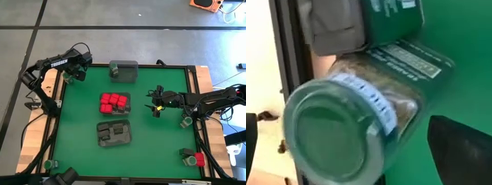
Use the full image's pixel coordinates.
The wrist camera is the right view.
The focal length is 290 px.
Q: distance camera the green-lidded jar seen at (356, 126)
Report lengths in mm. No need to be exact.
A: 100 millimeters
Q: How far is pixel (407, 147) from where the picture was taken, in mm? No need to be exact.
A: 217 millimeters
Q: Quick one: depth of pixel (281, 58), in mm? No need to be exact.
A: 221 millimeters
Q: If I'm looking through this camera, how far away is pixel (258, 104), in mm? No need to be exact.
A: 273 millimeters
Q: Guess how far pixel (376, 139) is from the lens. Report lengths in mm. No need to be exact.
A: 100 millimeters
